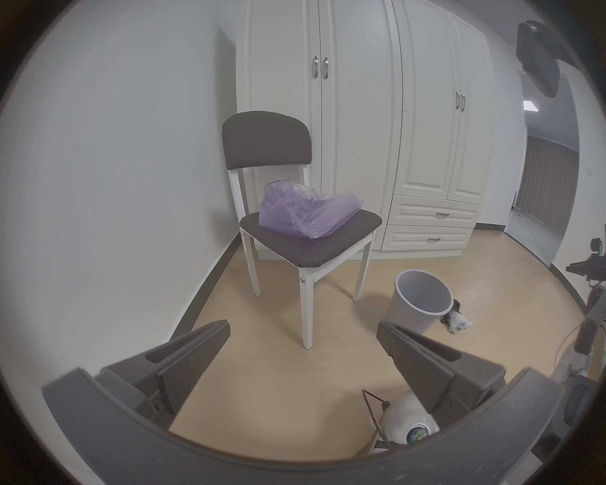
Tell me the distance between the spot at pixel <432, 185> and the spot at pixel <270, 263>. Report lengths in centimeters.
Somewhere around 109.3 centimeters.
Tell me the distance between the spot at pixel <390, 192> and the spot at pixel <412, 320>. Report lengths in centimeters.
Somewhere around 64.7 centimeters.
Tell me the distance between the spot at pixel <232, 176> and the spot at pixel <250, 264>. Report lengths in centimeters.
Somewhere around 36.7 centimeters.
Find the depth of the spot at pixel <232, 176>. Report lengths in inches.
Roughly 20.3 inches from the viewpoint.
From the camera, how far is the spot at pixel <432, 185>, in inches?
That's 29.8 inches.
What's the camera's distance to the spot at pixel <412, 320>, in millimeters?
I'd estimate 454 millimeters.
